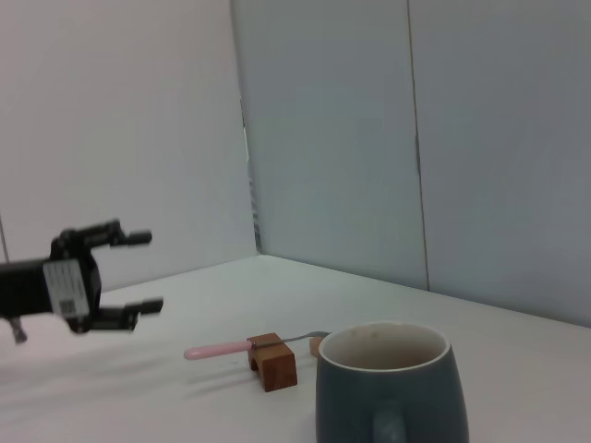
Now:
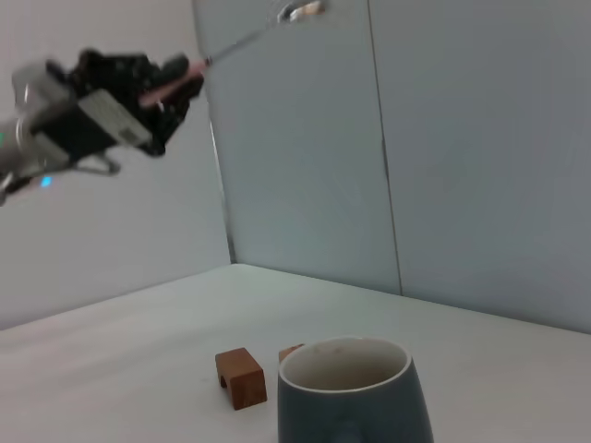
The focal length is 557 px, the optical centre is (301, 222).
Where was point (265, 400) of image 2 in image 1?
[295, 383]
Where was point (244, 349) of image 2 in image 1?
[274, 334]
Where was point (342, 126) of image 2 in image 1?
[375, 121]
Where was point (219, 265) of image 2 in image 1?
[245, 256]
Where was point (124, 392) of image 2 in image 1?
[157, 371]
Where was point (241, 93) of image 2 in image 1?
[274, 86]
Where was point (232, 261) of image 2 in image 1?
[258, 252]
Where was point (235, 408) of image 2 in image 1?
[266, 390]
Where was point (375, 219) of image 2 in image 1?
[405, 214]
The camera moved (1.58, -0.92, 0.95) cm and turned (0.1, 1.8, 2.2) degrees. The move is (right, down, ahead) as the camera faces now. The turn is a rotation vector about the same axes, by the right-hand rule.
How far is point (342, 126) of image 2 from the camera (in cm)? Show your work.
Same point in image 1: (375, 121)
Lens distortion: small
With the camera's turn undone = (375, 121) rotated by (-0.1, -1.8, -2.2) degrees = (353, 120)
Disparity in x = 353 - 342 = 11 px
Pixels from centre = 353 - 301 = 52 px
Depth = (focal length × move right - pixels from centre × move ahead) / disparity = (557 × 1.58 - 52 × 0.95) / 11 = (880.06 - 49.4) / 11 = 830.66 / 11 = 75.5 cm
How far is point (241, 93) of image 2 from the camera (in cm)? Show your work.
Same point in image 1: (274, 86)
Lens distortion: small
With the camera's turn undone = (274, 86) rotated by (-0.1, -1.8, -2.2) degrees = (251, 88)
Disparity in x = 251 - 241 = 10 px
Pixels from centre = 251 - 301 = -50 px
Depth = (focal length × move right - pixels from centre × move ahead) / disparity = (557 × 1.58 - (-50) × 0.95) / 10 = (880.06 - (-47.5)) / 10 = 927.56 / 10 = 92.8 cm
